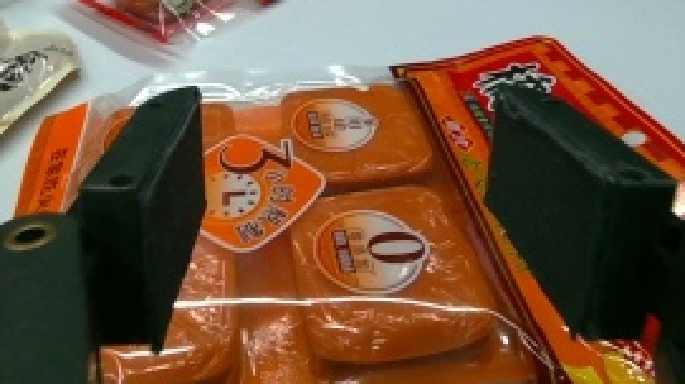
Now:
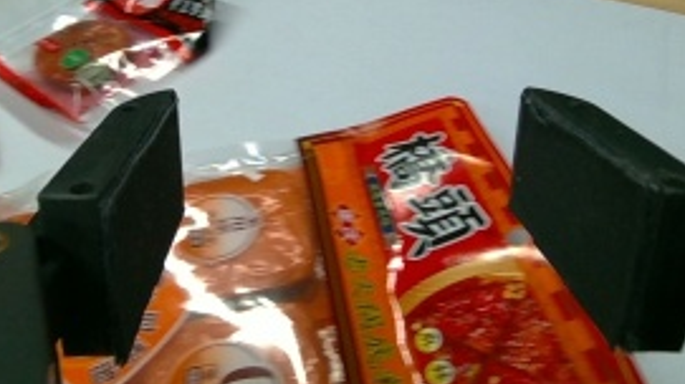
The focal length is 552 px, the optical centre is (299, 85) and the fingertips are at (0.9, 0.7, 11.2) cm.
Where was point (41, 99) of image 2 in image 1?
[128, 21]
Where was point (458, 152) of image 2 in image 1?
[556, 77]
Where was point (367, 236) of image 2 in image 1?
[476, 143]
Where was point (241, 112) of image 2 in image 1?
[330, 42]
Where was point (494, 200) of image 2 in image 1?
[601, 112]
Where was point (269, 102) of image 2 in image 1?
[355, 36]
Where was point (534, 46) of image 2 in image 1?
[601, 8]
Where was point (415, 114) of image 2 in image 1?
[506, 49]
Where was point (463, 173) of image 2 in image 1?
[565, 92]
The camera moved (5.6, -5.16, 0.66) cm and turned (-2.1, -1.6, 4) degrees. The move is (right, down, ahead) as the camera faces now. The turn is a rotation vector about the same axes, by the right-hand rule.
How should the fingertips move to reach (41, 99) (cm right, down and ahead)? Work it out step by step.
Match in image 1: (128, 21)
Lens distortion: small
Corrected for the turn = (128, 21) rotated by (2.1, 1.6, -4) degrees = (139, 13)
Disparity in x = 139 - 41 = 98 px
Pixels from centre = 139 - 299 = -160 px
Depth = (focal length × move right - pixels from centre × move ahead) / disparity = (552 × 5.6 - (-160) × 0.66) / 98 = (3091.2 - (-105.6)) / 98 = 3196.8 / 98 = 32.6 cm
Right of the camera = (x - centre x) × depth / focal length = (41 - 299) × 32.6 / 552 = -15.2 cm
Down from the camera = (y - centre y) × depth / focal length = (99 - 85) × 32.6 / 552 = 0.8 cm
Offset = (right, down, depth) - fingertips = (-15.2, 0.8, 32.6) - (0.9, 0.7, 11.2) = (-16.1, 0.1, 21.4) cm
Would closing now pinch that exact spot? no
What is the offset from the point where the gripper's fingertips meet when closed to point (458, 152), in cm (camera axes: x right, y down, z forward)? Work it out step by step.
Match in image 1: (556, 77)
Lens distortion: small
Corrected for the turn = (556, 77) rotated by (2.1, 1.6, -4) degrees = (574, 38)
Disparity in x = 574 - 458 = 116 px
Pixels from centre = 574 - 299 = 275 px
Depth = (focal length × move right - pixels from centre × move ahead) / disparity = (552 × 5.6 - 275 × 0.66) / 116 = (3091.2 - 181.5) / 116 = 2909.7 / 116 = 25.1 cm
Right of the camera = (x - centre x) × depth / focal length = (458 - 299) × 25.1 / 552 = 7.2 cm
Down from the camera = (y - centre y) × depth / focal length = (152 - 85) × 25.1 / 552 = 3.0 cm
Offset = (right, down, depth) - fingertips = (7.2, 3.0, 25.1) - (0.9, 0.7, 11.2) = (6.3, 2.3, 13.9) cm
Would closing now pinch that exact spot? no
